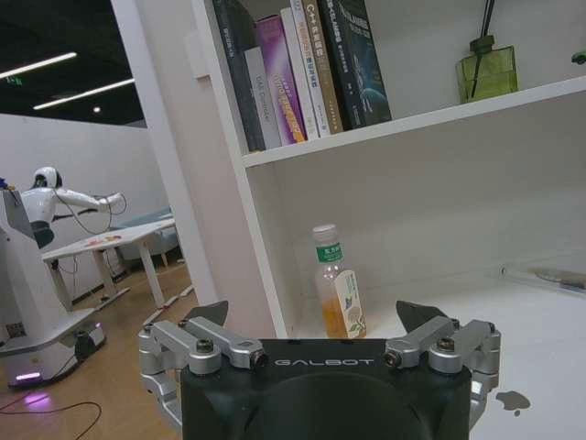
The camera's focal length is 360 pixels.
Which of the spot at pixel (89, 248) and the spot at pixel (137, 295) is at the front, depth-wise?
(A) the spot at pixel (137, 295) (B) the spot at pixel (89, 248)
B
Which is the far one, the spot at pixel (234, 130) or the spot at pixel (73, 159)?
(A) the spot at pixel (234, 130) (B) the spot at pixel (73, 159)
B
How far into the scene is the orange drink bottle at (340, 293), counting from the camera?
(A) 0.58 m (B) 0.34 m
A
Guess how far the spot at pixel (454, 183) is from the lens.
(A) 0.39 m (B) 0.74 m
B
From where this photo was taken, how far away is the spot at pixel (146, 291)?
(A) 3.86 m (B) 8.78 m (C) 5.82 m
A
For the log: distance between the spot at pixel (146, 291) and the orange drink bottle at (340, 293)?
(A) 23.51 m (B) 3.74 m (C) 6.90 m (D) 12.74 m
B
